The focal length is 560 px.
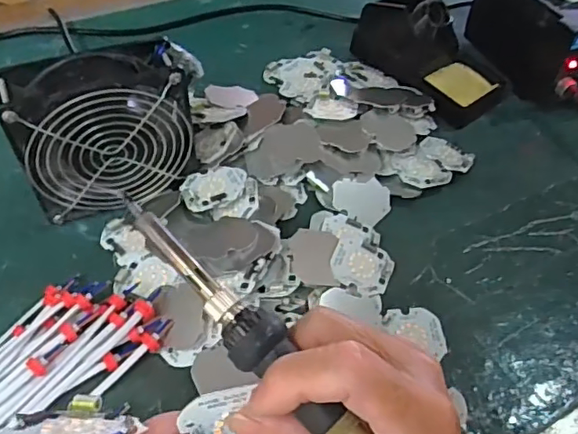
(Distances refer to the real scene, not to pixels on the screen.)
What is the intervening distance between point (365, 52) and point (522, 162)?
0.631 ft

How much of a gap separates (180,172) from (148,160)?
0.029 m

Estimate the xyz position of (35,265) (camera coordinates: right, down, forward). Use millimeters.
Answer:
(-184, 36, 420)

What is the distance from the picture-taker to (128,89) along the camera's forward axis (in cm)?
38.0

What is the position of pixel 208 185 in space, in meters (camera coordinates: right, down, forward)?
(-0.064, -0.025, 0.451)

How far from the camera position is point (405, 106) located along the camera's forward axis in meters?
0.505

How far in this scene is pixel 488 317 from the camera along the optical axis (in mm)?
409

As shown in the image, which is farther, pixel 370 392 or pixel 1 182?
pixel 1 182

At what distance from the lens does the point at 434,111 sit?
0.525 meters

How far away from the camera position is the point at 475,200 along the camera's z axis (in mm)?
479

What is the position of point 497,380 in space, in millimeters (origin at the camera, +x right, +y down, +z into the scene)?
(144, 112, 377)

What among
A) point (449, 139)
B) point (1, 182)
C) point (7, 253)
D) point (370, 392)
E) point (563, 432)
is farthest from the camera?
point (449, 139)

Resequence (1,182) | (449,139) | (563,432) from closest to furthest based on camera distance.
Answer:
(563,432) < (1,182) < (449,139)

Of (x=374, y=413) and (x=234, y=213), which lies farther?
(x=234, y=213)

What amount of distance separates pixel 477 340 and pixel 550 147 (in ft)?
0.747

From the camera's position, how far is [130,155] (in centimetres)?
41.9

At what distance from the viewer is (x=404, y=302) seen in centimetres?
41.4

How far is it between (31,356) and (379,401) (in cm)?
26.4

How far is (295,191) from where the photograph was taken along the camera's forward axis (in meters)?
0.472

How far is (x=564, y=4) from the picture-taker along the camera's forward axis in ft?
1.677

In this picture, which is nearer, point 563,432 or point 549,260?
point 563,432

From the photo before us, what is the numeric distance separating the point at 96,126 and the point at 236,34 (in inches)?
10.37

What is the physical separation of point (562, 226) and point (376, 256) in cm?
16.9
